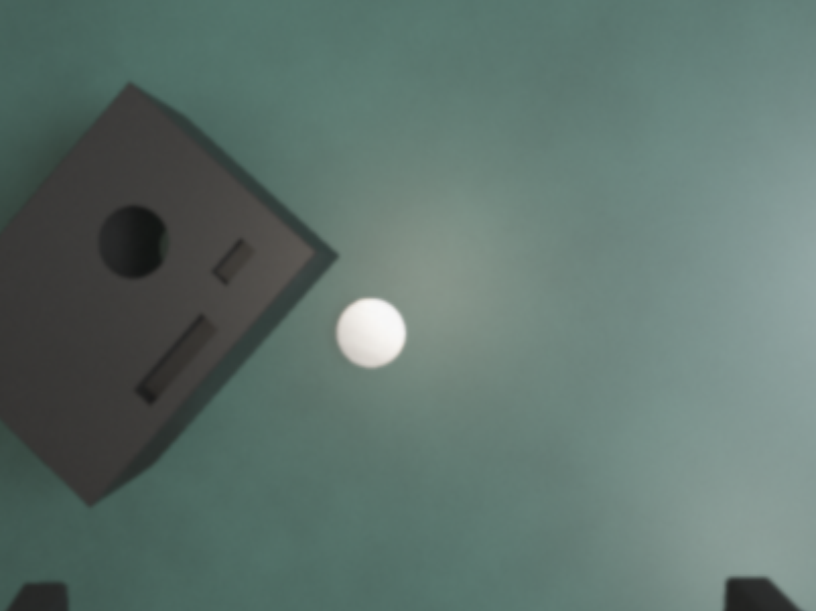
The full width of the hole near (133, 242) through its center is 2 centimetres.
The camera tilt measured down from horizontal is 87°.
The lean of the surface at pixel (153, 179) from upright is 90°.
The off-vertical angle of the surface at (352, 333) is 90°.
